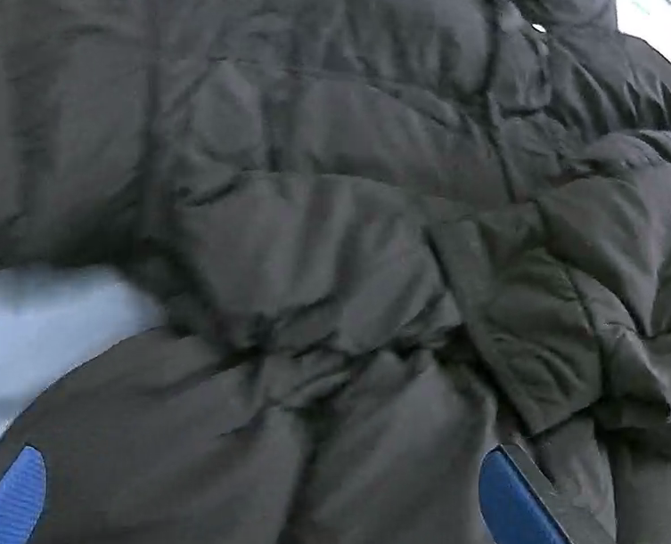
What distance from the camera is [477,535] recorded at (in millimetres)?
203

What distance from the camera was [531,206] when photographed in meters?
0.28

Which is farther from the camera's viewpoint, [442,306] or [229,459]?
[442,306]

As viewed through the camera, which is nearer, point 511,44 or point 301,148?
point 301,148

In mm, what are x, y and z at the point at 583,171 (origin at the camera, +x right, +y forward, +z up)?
(142, 287, 57)

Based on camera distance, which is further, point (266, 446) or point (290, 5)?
point (290, 5)

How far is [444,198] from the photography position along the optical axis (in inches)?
11.71

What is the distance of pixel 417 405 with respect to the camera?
23.0 cm

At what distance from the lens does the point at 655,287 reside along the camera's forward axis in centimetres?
27.3

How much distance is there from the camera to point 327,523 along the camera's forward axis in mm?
199

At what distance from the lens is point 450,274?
264mm

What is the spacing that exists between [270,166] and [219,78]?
62mm

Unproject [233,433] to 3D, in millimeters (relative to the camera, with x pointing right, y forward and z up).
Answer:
(-39, 207, -63)

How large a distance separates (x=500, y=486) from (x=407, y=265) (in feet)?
0.53

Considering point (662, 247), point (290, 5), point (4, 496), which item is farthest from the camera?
point (290, 5)

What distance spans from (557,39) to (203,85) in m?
0.29

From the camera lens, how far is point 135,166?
26.1cm

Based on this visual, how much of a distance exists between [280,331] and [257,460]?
5.5 centimetres

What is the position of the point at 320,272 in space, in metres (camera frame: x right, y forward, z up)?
(-0.007, 0.242, 0.000)

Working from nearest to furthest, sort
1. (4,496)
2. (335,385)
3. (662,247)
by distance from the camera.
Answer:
(4,496), (335,385), (662,247)

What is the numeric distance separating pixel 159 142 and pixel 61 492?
17.7 cm

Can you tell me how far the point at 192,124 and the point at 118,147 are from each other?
4.1 centimetres

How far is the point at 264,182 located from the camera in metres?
0.26
